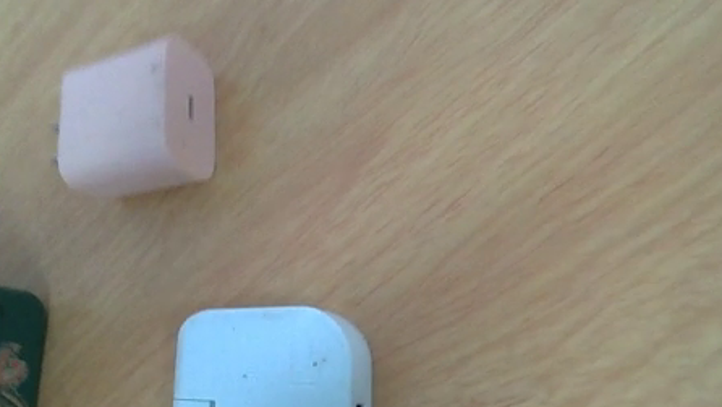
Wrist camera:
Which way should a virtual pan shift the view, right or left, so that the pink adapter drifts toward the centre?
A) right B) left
B
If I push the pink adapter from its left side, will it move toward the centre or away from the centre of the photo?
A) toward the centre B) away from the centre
A
